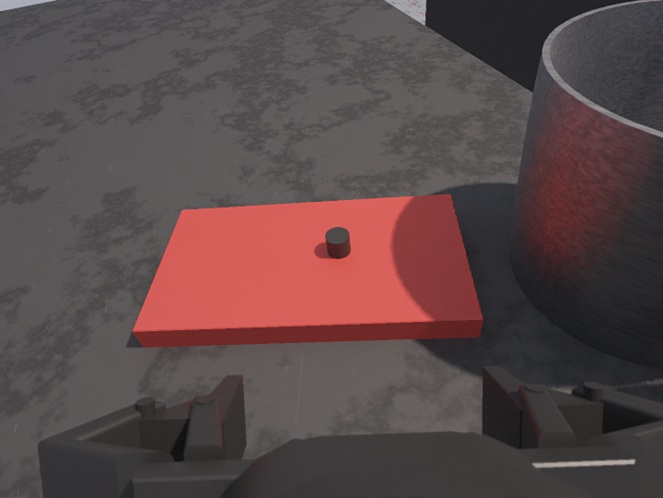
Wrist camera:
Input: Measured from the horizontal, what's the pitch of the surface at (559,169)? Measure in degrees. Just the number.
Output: 88
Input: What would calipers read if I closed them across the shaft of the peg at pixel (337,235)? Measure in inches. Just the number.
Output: 0.5
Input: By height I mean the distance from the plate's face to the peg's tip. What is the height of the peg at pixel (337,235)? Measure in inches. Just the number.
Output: 0.5
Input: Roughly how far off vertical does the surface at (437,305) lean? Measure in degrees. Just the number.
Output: 90
